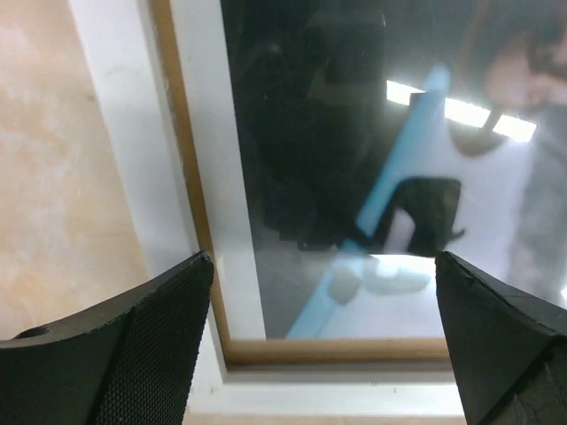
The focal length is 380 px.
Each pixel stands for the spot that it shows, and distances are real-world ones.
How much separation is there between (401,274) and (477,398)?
66 millimetres

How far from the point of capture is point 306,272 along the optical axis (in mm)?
169

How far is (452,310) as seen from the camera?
0.395 ft

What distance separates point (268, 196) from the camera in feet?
0.507

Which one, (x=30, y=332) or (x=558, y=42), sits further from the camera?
(x=558, y=42)

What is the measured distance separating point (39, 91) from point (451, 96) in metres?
0.154

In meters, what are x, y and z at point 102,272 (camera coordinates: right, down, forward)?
(-0.083, 0.028, 0.186)

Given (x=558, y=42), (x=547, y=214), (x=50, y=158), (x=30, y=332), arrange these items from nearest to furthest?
(x=30, y=332)
(x=558, y=42)
(x=547, y=214)
(x=50, y=158)

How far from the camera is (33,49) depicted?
0.486 feet

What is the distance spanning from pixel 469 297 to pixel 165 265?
118 millimetres

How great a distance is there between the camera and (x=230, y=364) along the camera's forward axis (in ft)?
0.640

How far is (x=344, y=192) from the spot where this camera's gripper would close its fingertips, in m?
0.028

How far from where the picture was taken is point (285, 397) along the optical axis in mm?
186

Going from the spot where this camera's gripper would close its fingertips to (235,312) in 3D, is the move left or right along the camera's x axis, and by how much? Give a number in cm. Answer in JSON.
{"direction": "left", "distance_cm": 3.8}

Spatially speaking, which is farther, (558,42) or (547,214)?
(547,214)

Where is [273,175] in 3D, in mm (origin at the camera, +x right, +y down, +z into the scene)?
(-3, -14, 150)

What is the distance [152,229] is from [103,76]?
5.9 centimetres

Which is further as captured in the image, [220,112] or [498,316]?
[220,112]

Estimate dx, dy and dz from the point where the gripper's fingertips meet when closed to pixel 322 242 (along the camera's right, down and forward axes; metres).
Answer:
(0.001, -0.007, 0.013)

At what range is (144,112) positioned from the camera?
141 mm

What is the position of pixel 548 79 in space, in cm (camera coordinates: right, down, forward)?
(9.1, -4.6, 12.2)

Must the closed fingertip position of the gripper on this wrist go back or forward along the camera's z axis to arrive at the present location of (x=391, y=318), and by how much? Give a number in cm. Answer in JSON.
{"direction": "forward", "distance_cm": 2.4}

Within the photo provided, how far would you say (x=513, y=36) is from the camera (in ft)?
0.388

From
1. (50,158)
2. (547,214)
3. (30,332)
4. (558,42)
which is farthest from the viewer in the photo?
(50,158)

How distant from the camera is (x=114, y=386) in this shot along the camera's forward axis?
0.084 metres

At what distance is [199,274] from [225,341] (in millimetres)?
69

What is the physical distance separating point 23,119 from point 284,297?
0.128 m
